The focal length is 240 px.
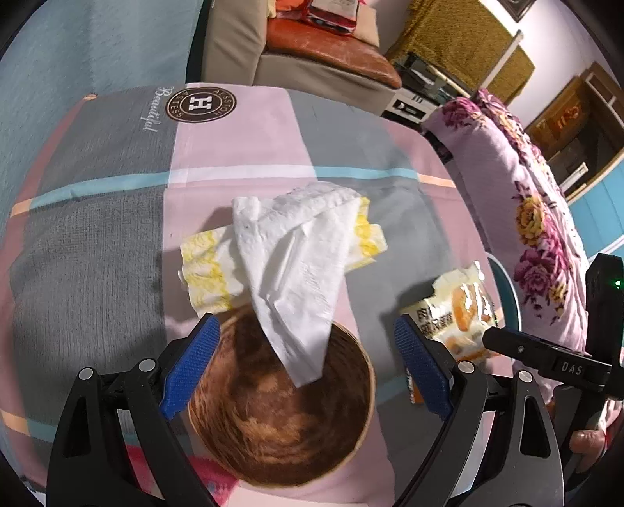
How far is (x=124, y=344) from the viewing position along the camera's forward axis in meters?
0.112

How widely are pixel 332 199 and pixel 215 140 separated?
13.6 cm

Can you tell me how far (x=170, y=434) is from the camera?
0.136 feet

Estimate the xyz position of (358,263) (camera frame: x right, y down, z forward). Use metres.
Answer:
(0.034, 0.006, 0.152)

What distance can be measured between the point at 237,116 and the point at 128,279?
0.644 feet

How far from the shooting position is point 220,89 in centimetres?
23.5

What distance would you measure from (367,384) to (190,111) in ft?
0.960

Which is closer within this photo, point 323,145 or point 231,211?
point 231,211

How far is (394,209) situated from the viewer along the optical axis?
23.6cm

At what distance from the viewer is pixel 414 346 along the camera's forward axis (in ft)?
0.291

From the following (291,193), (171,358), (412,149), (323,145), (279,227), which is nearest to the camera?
(171,358)

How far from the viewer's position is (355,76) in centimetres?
80.0

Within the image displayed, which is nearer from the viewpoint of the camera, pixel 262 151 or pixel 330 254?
pixel 330 254

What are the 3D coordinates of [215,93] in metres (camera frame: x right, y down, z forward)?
(-0.109, -0.196, 0.229)

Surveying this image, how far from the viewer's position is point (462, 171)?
0.565 meters

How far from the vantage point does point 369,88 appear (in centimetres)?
86.0

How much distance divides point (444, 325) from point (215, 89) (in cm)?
35.2

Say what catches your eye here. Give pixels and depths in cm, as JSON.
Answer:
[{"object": "white tissue", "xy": [296, 273], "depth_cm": 13.3}, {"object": "wooden bowl", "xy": [281, 410], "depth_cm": 12.5}, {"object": "yellow-printed napkins", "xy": [210, 269], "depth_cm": 12.0}]
